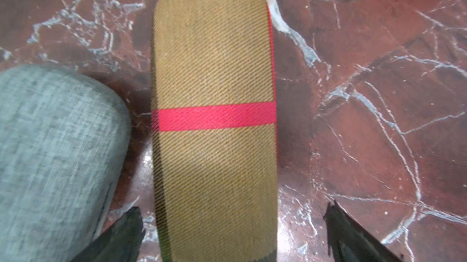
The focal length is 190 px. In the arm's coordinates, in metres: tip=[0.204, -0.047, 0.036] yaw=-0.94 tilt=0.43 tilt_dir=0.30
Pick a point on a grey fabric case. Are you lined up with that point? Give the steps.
Grey fabric case: at (39, 158)
Going straight down, the gripper lands at: (234, 213)
Error right in the image ≈ -0.080 m
Error up in the image ≈ 0.033 m
Image right, in the arm's axes = (cos(yaw), sin(yaw)) = (cos(-0.94), sin(-0.94)) = (0.590, -0.808)
Image up, in the arm's axes = (-sin(yaw), cos(yaw)) = (0.808, 0.590)
Move = error right × image right + error up × image up = -0.080 × (0.590, -0.808) + 0.033 × (0.808, 0.590) = (-0.021, 0.084) m
Target = tip + move = (0.204, -0.047) + (-0.021, 0.084) = (0.183, 0.037) m
Distance to move = √((-0.021)² + 0.084²) = 0.087 m
Lined up (within 0.02 m)? 0.087 ≥ 0.02, so no
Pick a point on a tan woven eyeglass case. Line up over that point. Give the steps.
Tan woven eyeglass case: at (213, 115)
Going straight down, the gripper lands at: (234, 213)
Error right in the image ≈ -0.010 m
Error up in the image ≈ 0.048 m
Image right, in the arm's axes = (cos(yaw), sin(yaw)) = (cos(-0.94), sin(-0.94)) = (0.590, -0.808)
Image up, in the arm's axes = (-sin(yaw), cos(yaw)) = (0.808, 0.590)
Move = error right × image right + error up × image up = -0.010 × (0.590, -0.808) + 0.048 × (0.808, 0.590) = (0.033, 0.036) m
Target = tip + move = (0.204, -0.047) + (0.033, 0.036) = (0.237, -0.011) m
Distance to move = √(0.033² + 0.036²) = 0.049 m
Already lined up (within 0.02 m)? 0.049 ≥ 0.02, so no
